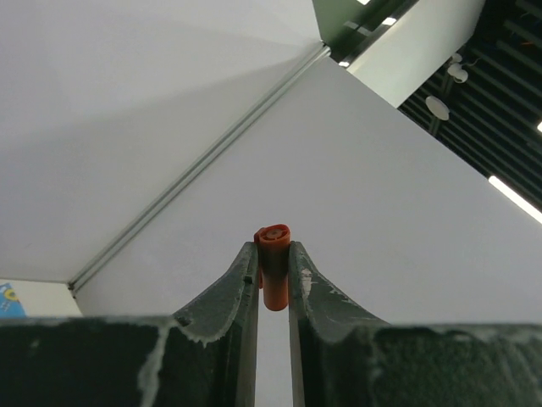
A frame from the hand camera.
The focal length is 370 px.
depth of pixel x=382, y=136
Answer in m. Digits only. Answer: 0.884
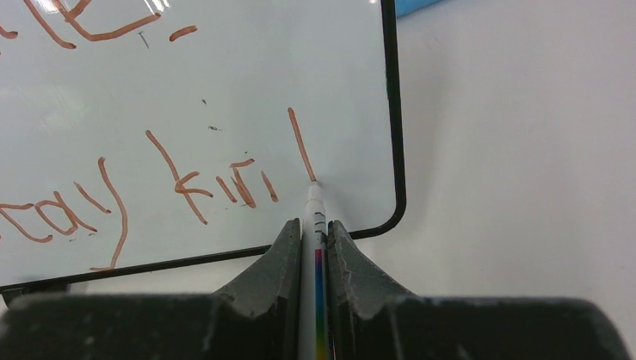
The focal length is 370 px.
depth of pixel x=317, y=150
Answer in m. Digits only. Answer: 0.187
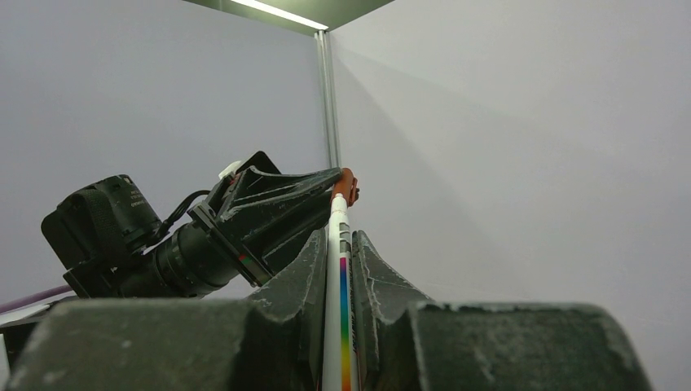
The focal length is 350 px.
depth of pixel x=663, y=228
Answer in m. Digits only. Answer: 0.549
